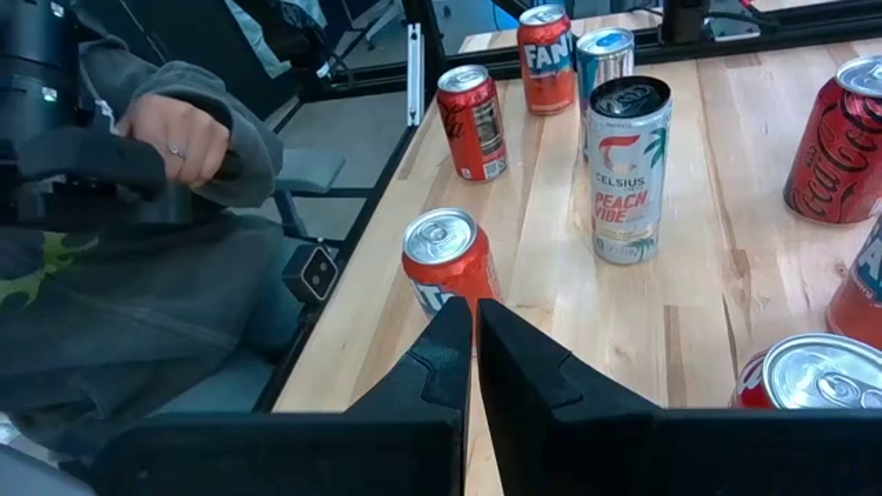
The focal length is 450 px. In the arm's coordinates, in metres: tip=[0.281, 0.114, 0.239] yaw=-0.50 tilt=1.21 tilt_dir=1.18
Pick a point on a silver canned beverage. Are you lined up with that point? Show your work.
Silver canned beverage: at (629, 102)
Where the gripper would land if lowered straight down: below the image
Error right in the image ≈ 0.104 m
Error up in the image ≈ 0.233 m
Image right, in the arm's axes = (cos(yaw), sin(yaw)) = (cos(-0.50), sin(-0.50)) = (0.878, -0.479)
Image up, in the arm's axes = (-sin(yaw), cos(yaw)) = (0.479, 0.878)
Move = error right × image right + error up × image up = 0.104 × (0.878, -0.479) + 0.233 × (0.479, 0.878) = (0.203, 0.155) m
New position = tip + move = (0.281, 0.114) + (0.203, 0.155) = (0.484, 0.269) m
Length of the move = √(0.203² + 0.155²) = 0.255 m
Lined up (within 0.02 m)? 0.255 ≥ 0.02, so no
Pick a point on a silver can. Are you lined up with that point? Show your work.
Silver can: at (822, 367)
Where the gripper would land if lowered straight down: below the image
Error right in the image ≈ 0.127 m
Error up in the image ≈ 0.040 m
Image right, in the arm's axes = (cos(yaw), sin(yaw)) = (cos(-0.50), sin(-0.50)) = (0.878, -0.479)
Image up, in the arm's axes = (-sin(yaw), cos(yaw)) = (0.479, 0.878)
Move = error right × image right + error up × image up = 0.127 × (0.878, -0.479) + 0.040 × (0.479, 0.878) = (0.131, -0.026) m
New position = tip + move = (0.281, 0.114) + (0.131, -0.026) = (0.412, 0.088) m
Length of the move = √(0.131² + (-0.026)²) = 0.134 m
Lined up (within 0.02 m)? 0.134 ≥ 0.02, so no
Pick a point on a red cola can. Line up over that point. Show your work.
Red cola can: at (834, 181)
Where the gripper would land if lowered straight down: below the image
Error right in the image ≈ 0.255 m
Error up in the image ≈ 0.222 m
Image right, in the arm's axes = (cos(yaw), sin(yaw)) = (cos(-0.50), sin(-0.50)) = (0.878, -0.479)
Image up, in the arm's axes = (-sin(yaw), cos(yaw)) = (0.479, 0.878)
Move = error right × image right + error up × image up = 0.255 × (0.878, -0.479) + 0.222 × (0.479, 0.878) = (0.330, 0.073) m
New position = tip + move = (0.281, 0.114) + (0.330, 0.073) = (0.611, 0.187) m
Length of the move = √(0.330² + 0.073²) = 0.338 m
Lined up already (within 0.02 m)? 0.338 ≥ 0.02, so no
